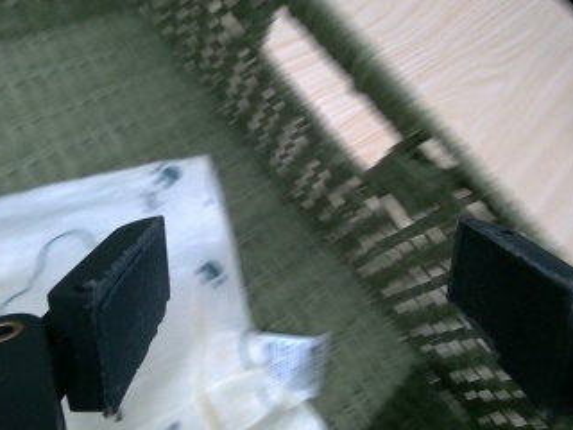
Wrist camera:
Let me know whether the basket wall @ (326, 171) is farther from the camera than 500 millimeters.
no
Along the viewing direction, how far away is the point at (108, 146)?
about 222 millimeters
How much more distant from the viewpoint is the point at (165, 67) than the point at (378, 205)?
about 63 millimeters
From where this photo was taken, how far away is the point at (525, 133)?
about 364 millimeters
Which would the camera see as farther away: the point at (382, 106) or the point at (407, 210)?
the point at (407, 210)
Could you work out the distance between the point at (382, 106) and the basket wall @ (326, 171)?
about 59 millimeters
